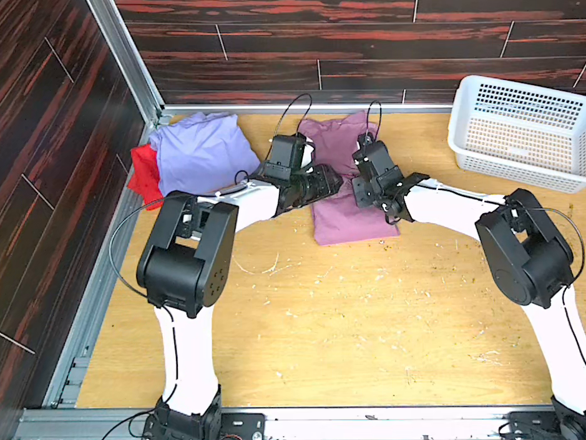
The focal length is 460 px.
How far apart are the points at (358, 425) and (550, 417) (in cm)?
32.3
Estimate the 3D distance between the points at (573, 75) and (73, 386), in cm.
130.5
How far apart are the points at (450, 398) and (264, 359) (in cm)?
34.0
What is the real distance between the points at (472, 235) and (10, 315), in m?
0.75
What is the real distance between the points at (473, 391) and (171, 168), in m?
0.76
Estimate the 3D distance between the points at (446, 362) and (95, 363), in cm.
64.5
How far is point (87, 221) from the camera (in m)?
0.97
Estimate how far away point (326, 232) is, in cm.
95.7
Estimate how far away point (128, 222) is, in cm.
104.3
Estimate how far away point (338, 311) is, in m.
0.89
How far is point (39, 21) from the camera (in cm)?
82.1
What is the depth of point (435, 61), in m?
1.13
